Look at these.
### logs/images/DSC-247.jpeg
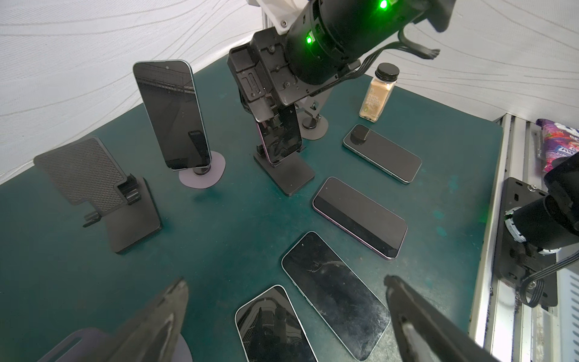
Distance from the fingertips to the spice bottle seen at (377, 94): 0.423 m.
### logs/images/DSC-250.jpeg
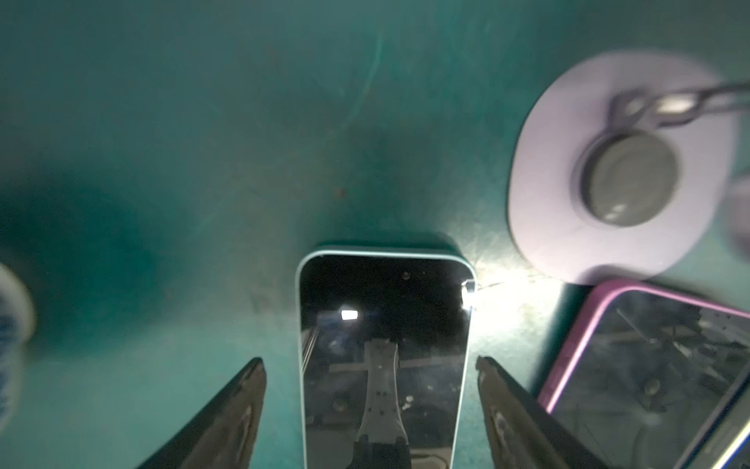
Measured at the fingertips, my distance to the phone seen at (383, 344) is 0.023 m.
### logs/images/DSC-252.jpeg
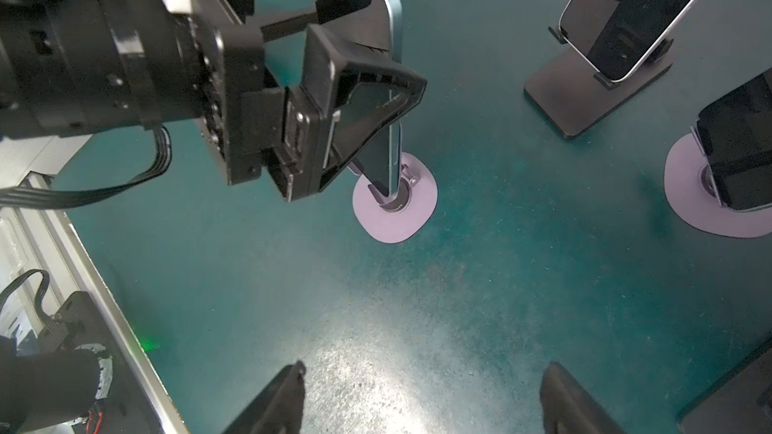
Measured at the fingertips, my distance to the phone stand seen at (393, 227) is 0.221 m.
